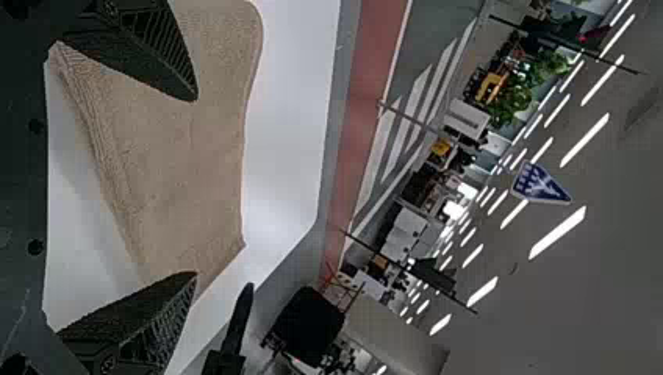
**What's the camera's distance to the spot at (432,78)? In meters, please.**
About 5.331 m.

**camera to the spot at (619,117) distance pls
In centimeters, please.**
About 516.9 cm.

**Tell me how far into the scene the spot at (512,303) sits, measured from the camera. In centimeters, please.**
About 516.7 cm.

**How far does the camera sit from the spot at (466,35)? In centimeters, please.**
About 584.6 cm.

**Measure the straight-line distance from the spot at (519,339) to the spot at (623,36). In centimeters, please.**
About 758.1 cm.

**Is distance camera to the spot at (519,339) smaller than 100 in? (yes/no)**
No.

